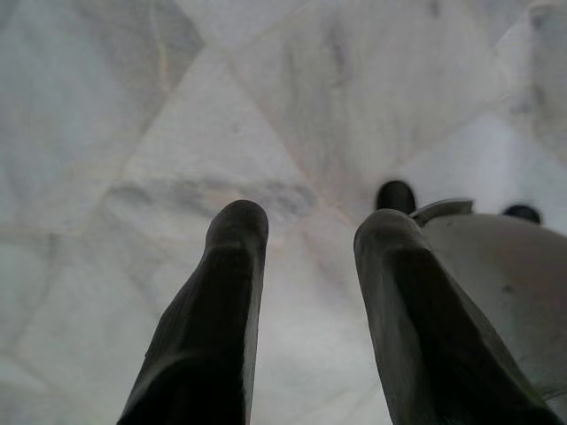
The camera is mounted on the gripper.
depth reading for the spot at [170, 191]: 26.2 inches
distance camera to the spot at [536, 64]: 22.9 inches
the spot at [236, 208] depth (from camera): 4.0 inches
the spot at [200, 98] to the spot at [183, 134] straight line: 2.7 inches
Euclidean the spot at [236, 208]–the spot at [536, 64]: 26.9 inches
